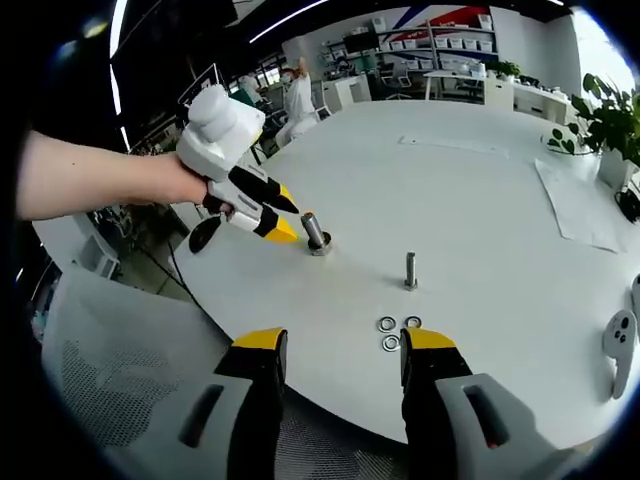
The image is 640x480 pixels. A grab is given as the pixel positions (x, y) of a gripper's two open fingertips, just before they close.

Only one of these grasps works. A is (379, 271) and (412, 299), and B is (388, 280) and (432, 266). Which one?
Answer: B

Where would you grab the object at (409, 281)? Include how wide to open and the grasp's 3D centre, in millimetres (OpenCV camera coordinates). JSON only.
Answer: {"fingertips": [[399, 260], [423, 284]], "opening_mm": 42, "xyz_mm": [81, 38, 222]}

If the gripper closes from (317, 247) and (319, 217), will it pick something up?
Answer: Yes

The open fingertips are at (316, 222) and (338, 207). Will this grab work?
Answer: No

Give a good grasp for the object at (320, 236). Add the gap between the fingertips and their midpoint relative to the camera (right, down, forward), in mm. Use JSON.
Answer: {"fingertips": [[300, 241], [329, 225]], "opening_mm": 48, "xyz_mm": [-31, -7, 299]}

